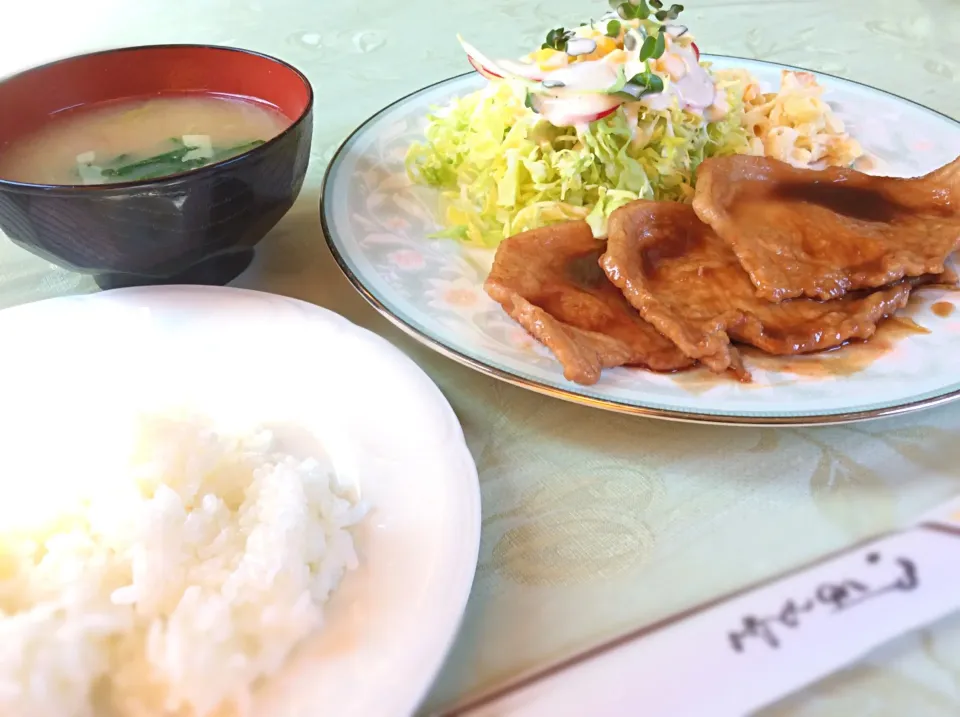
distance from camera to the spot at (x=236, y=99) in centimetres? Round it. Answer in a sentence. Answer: I'd estimate 38 centimetres.
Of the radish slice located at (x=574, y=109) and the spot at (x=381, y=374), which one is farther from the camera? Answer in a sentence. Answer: The farther one is the radish slice located at (x=574, y=109).
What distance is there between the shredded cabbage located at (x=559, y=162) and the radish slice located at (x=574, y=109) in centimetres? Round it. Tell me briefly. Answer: Roughly 2 centimetres.
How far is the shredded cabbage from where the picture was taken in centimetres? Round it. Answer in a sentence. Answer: Its depth is about 40 centimetres.
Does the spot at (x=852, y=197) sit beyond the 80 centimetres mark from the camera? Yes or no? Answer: No
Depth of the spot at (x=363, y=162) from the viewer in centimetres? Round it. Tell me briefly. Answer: Around 41 centimetres.
